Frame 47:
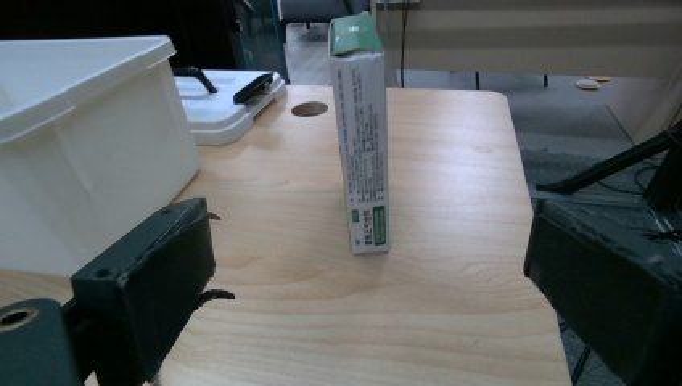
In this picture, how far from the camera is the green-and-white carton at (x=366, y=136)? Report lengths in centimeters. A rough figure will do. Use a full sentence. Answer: From where the picture was taken, the green-and-white carton at (x=366, y=136) is about 19 cm away.
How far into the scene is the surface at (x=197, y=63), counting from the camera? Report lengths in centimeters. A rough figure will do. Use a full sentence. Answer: From the viewpoint of this photo, the surface at (x=197, y=63) is 153 cm away.
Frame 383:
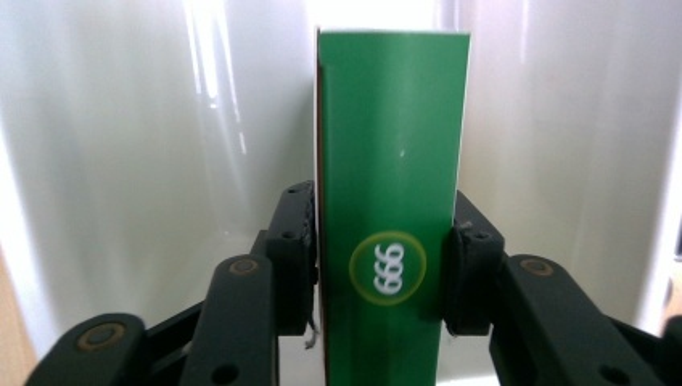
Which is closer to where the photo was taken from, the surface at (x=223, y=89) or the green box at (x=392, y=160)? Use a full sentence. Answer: Checking the surface at (x=223, y=89) against the green box at (x=392, y=160), the one with less depth is the green box at (x=392, y=160).
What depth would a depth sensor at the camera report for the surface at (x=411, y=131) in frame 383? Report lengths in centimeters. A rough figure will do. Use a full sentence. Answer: The surface at (x=411, y=131) in frame 383 is at a depth of 7 cm.
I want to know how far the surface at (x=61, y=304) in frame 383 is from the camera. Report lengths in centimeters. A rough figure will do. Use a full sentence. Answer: The camera sees the surface at (x=61, y=304) in frame 383 at a depth of 9 cm.
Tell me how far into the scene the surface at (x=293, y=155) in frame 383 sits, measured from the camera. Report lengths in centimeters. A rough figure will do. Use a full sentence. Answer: Measured from the camera, the surface at (x=293, y=155) in frame 383 is 21 cm away.
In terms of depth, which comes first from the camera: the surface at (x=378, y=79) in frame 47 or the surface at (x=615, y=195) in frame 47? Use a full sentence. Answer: Of the surface at (x=615, y=195) in frame 47 and the surface at (x=378, y=79) in frame 47, the one nearer the lens is the surface at (x=378, y=79) in frame 47.
